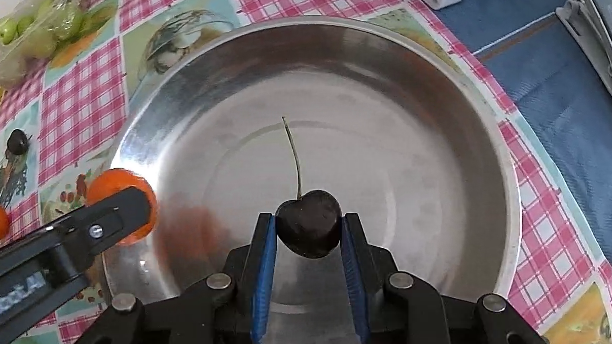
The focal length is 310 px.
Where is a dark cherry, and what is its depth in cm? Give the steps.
Pixel: (307, 223)
Opposite edges: (299, 198), (323, 256)
Span in pixels = sqrt((323 - 299)^2 + (256 - 198)^2) = 63 px
Actual span ≈ 2.6 cm
Depth = focal length * actual span / span in pixels = 310 * 2.6 / 63 = 12.8 cm
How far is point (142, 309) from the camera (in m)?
0.064
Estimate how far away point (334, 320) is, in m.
0.145
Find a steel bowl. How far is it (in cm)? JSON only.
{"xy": [392, 131], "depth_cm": 18.4}
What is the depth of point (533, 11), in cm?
21.3
